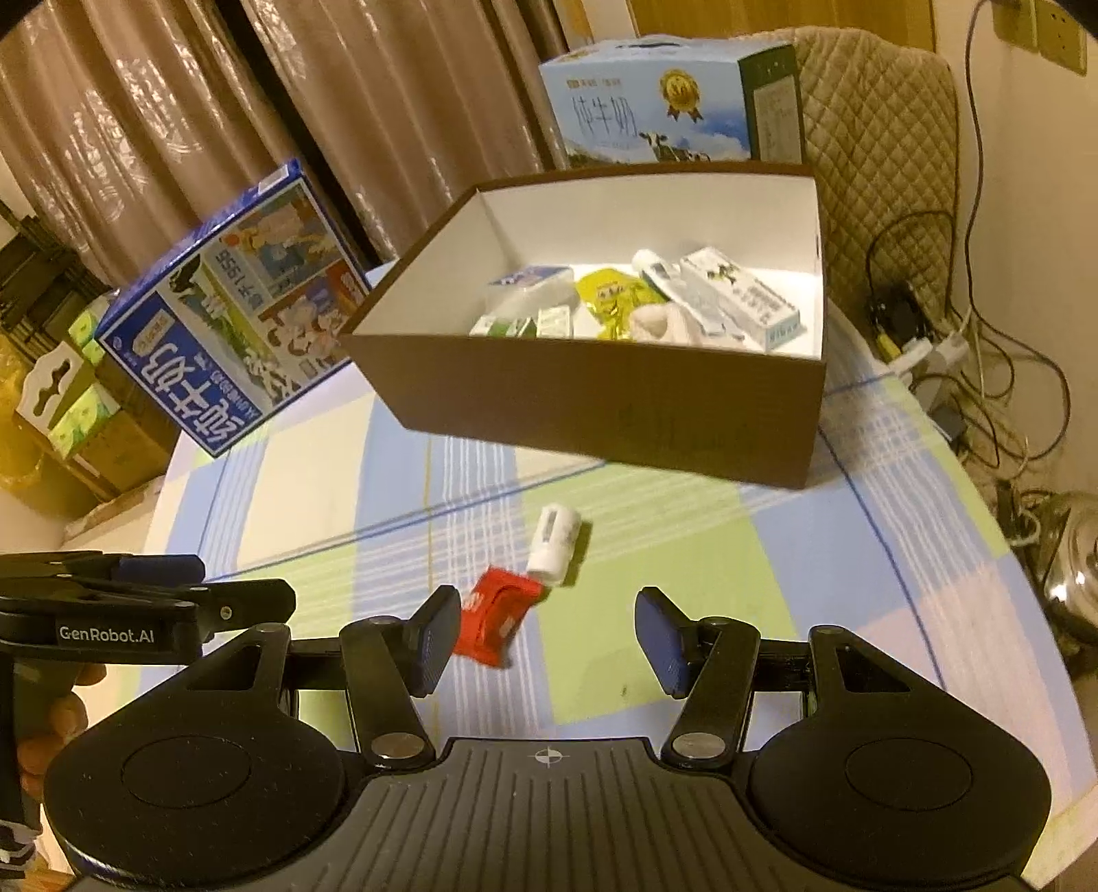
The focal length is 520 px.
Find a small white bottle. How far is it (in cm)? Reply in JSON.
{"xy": [556, 541], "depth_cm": 31.7}
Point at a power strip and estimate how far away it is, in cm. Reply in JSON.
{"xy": [940, 352], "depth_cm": 51.4}
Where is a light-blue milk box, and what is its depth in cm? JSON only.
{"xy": [673, 103], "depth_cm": 39.9}
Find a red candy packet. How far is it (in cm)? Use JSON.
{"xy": [495, 615], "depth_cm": 30.5}
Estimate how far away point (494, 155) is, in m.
1.305
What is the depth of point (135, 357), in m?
0.395
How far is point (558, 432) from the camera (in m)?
0.360
